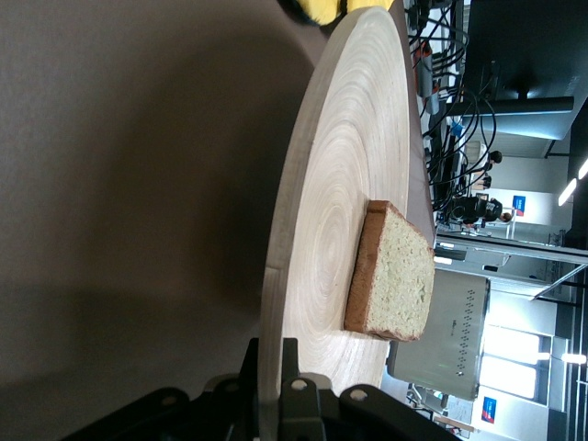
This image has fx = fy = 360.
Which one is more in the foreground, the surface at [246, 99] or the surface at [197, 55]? the surface at [197, 55]
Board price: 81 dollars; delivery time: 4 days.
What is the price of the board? 81 dollars
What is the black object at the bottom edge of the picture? Part of a gripper
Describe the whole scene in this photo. The photo looks turned on its side and shows a slice of bread on a round wooden board, which rests on a plain brownish surface. Black gripper parts reach in from the bottom edge. Behind the board is a room with tangled black cables, a large grey panel, bright windows and ceiling lights.
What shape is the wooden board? The wooden board is round and flat.
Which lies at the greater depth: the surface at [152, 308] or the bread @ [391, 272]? the bread @ [391, 272]
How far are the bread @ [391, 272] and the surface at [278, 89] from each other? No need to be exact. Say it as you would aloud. seventeen centimetres
